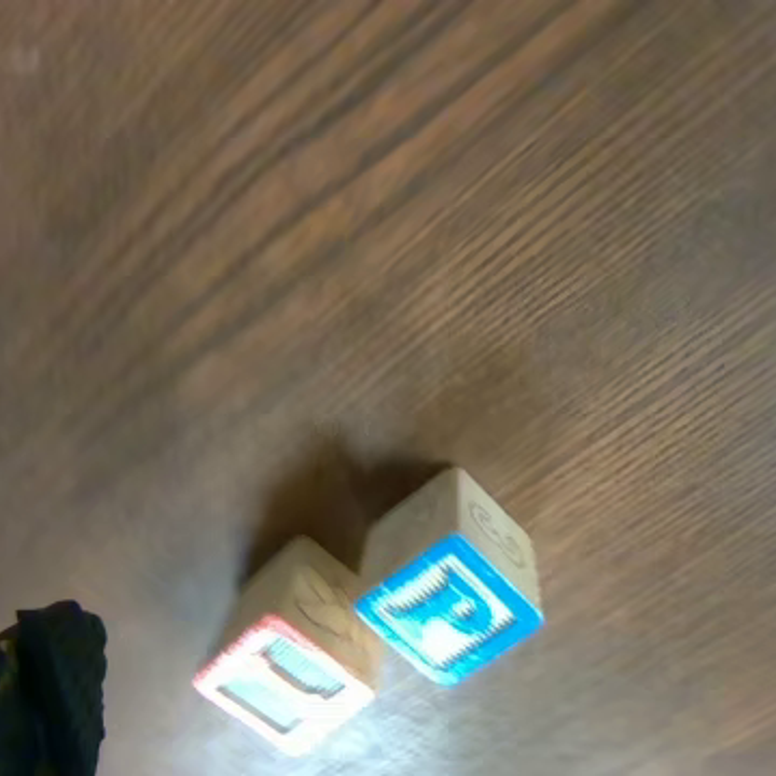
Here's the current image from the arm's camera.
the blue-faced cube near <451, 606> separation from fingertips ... 5 cm.
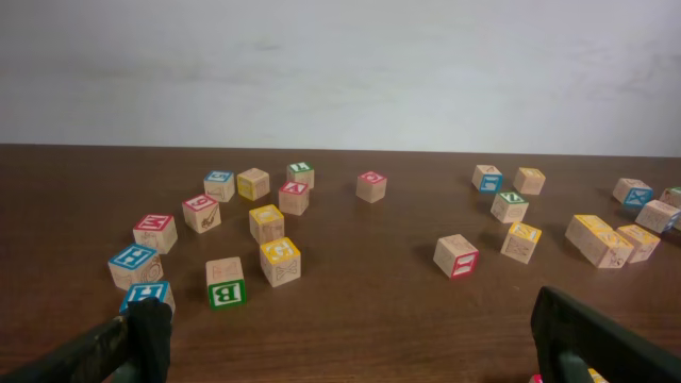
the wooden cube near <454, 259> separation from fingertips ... 28 cm.
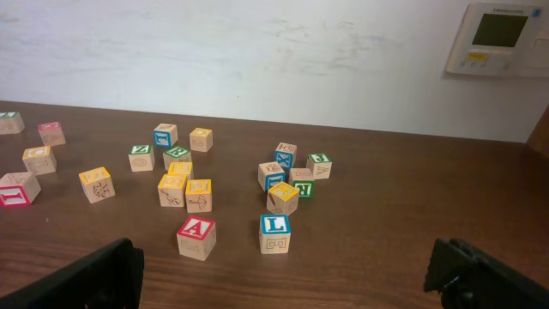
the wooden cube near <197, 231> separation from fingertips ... 21 cm.
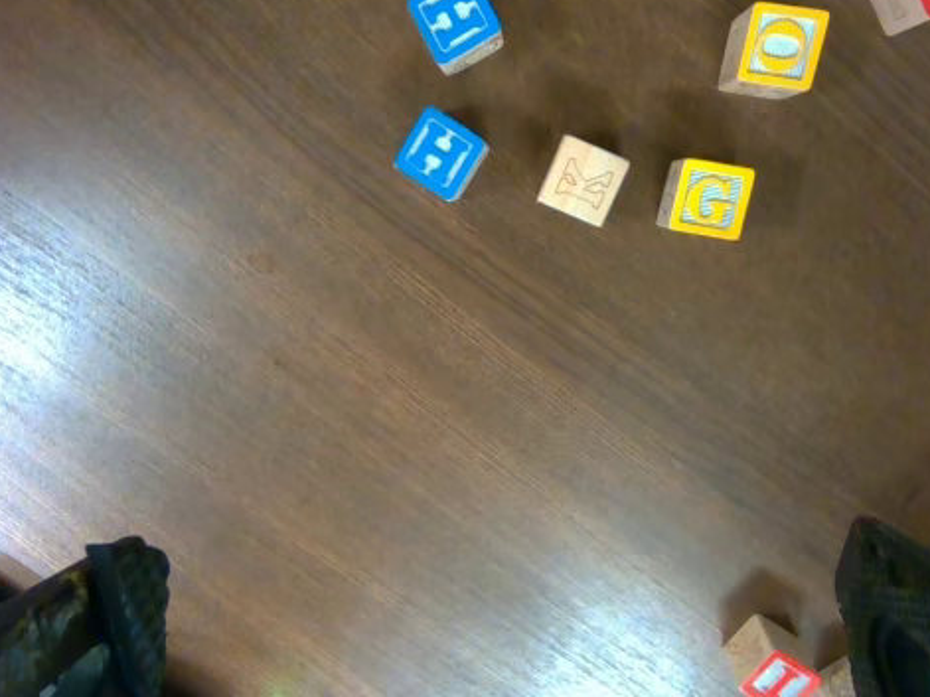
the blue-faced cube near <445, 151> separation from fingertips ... 22 cm.
